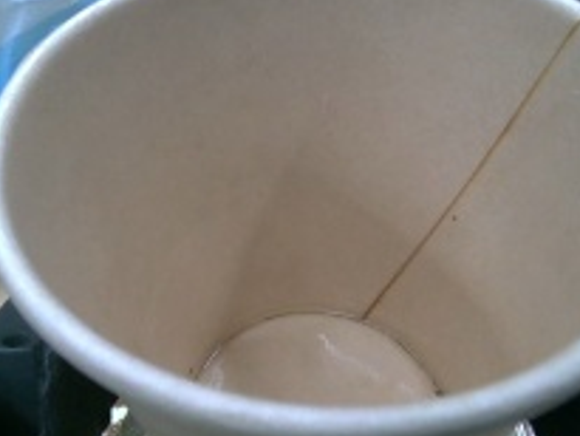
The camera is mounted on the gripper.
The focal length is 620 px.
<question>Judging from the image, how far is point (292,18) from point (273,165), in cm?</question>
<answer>Roughly 3cm.</answer>
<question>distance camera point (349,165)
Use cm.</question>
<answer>Somewhere near 11cm.</answer>
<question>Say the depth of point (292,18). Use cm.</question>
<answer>Its depth is about 9cm.</answer>
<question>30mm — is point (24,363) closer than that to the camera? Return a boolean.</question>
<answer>false</answer>
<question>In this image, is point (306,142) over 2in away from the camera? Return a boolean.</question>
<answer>true</answer>
